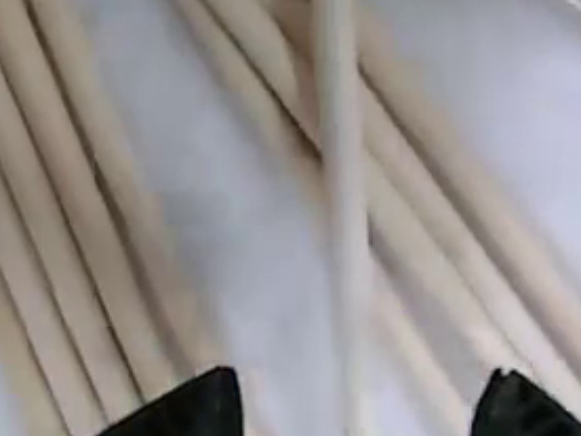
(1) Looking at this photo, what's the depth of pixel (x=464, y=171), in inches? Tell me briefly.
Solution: The camera is separated from pixel (x=464, y=171) by 6.0 in.
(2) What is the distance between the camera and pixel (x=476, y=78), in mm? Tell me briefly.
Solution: Pixel (x=476, y=78) is at a depth of 153 mm.
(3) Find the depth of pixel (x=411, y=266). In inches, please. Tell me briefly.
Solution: Pixel (x=411, y=266) is at a depth of 6.1 in.
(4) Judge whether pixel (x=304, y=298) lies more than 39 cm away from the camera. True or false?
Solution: False
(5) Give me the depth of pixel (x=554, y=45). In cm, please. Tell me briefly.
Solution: The range from the camera to pixel (x=554, y=45) is 15.4 cm.
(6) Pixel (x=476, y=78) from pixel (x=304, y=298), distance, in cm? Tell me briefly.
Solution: The distance of pixel (x=476, y=78) from pixel (x=304, y=298) is about 4.5 cm.
